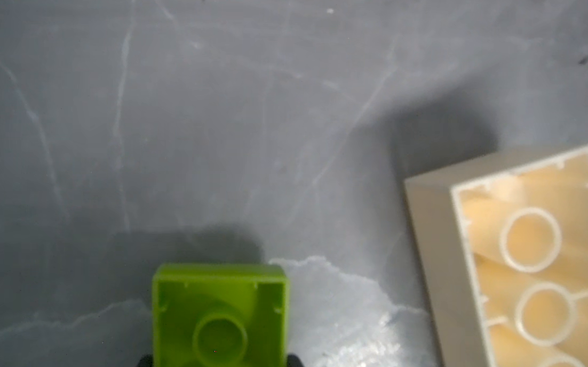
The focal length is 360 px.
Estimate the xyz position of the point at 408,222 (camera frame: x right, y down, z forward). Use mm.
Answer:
(30, 10, 106)

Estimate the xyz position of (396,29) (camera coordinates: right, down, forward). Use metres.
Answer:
(0.026, -0.038, 0.101)

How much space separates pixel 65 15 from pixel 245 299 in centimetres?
8.0

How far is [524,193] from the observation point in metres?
0.091

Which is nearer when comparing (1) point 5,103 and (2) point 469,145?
(1) point 5,103

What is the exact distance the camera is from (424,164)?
0.105 meters

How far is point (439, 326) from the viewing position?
0.341 feet

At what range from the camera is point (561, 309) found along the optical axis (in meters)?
0.093

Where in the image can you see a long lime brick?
[218,303]

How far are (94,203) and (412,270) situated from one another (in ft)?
0.288

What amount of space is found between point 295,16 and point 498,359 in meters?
0.093

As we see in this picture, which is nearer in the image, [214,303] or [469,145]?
[214,303]

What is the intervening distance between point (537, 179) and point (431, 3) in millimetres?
48

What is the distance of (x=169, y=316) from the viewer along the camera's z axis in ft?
0.259

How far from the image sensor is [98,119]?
0.280ft

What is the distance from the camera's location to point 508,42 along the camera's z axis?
10.8 centimetres

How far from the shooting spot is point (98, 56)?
8.4 cm
